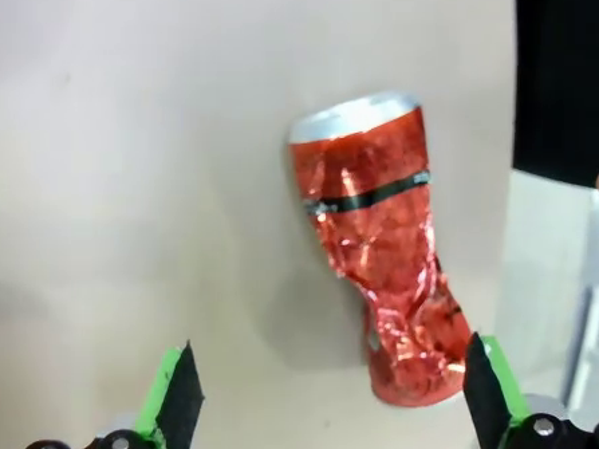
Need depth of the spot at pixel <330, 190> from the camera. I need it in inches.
6.5
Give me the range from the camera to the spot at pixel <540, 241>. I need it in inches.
54.2
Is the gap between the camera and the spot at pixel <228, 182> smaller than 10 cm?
no
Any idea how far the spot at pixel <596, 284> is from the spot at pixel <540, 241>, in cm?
33.6
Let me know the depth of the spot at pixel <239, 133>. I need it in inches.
7.6
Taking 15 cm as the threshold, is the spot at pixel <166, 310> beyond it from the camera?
yes
